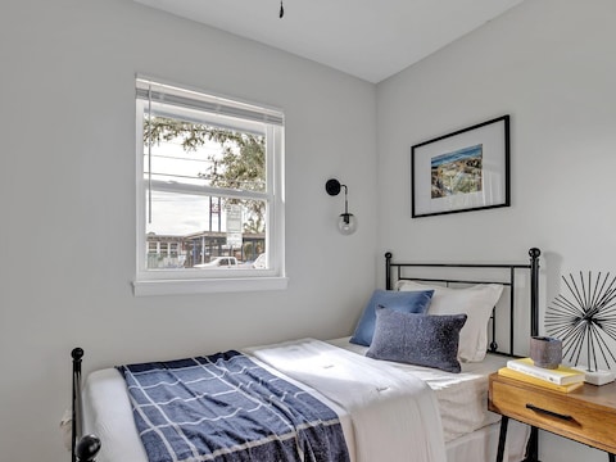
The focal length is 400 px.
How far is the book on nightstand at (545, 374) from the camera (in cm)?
170.2
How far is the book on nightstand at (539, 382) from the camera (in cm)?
172.8
